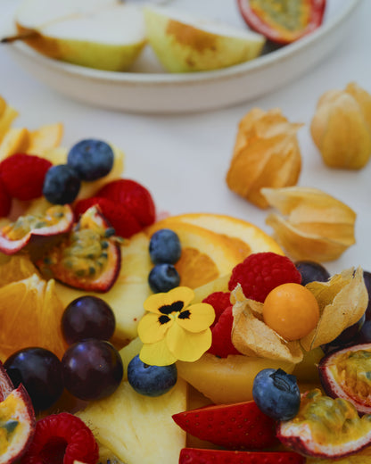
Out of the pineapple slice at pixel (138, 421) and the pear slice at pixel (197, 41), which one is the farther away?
the pear slice

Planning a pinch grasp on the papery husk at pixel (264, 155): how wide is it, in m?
0.027 m

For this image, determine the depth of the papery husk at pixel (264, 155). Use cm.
34.9 cm

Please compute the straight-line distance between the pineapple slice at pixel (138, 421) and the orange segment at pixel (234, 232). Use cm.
8.4 cm

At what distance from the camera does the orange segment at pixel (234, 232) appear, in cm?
32.1 cm

